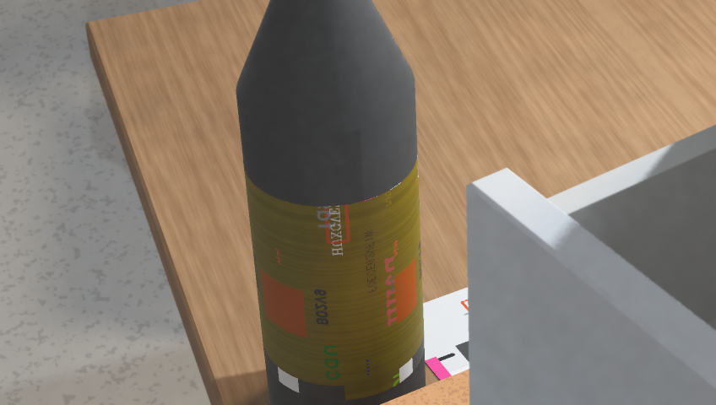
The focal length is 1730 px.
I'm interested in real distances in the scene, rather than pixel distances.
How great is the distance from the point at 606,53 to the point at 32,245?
1341mm

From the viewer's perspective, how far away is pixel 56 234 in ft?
7.566

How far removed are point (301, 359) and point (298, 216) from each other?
82mm

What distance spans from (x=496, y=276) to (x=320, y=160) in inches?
11.96

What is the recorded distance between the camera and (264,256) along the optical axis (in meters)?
0.761

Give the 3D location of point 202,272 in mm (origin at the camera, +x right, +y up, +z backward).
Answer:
(-84, -38, -935)

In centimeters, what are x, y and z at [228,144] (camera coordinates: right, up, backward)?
(-7.7, 3.4, -103.3)

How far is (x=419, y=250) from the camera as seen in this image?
2.547ft

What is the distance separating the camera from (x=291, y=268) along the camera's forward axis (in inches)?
29.54

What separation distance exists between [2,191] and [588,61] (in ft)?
4.773

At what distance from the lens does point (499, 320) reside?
1.377 ft

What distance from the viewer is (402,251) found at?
2.482ft

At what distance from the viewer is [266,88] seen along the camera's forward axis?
2.324 ft

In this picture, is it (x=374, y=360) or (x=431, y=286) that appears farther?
(x=431, y=286)

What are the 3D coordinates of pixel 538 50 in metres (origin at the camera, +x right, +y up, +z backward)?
(0.115, 0.097, -1.101)

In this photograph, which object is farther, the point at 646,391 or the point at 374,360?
the point at 374,360

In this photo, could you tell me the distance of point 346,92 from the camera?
701mm

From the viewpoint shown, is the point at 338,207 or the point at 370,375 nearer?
the point at 338,207

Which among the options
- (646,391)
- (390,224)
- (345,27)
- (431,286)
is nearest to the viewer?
(646,391)

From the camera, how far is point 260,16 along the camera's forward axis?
3.783 feet

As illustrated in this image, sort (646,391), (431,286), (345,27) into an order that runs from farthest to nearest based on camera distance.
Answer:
1. (431,286)
2. (345,27)
3. (646,391)

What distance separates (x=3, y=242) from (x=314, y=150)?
1655 mm
